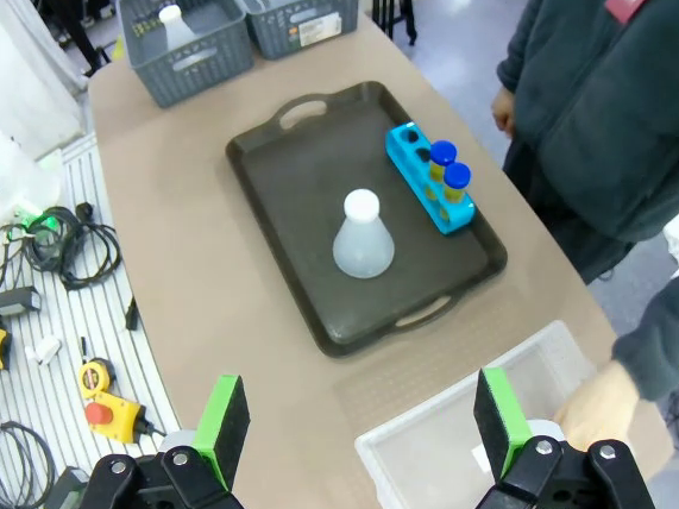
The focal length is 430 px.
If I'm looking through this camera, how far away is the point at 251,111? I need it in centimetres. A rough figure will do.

73 centimetres

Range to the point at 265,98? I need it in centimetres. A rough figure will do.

74 centimetres

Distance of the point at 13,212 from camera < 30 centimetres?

No

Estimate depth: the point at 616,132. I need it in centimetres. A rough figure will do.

47 centimetres

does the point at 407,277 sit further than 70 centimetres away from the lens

No

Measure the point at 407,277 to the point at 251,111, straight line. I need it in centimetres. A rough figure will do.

40 centimetres

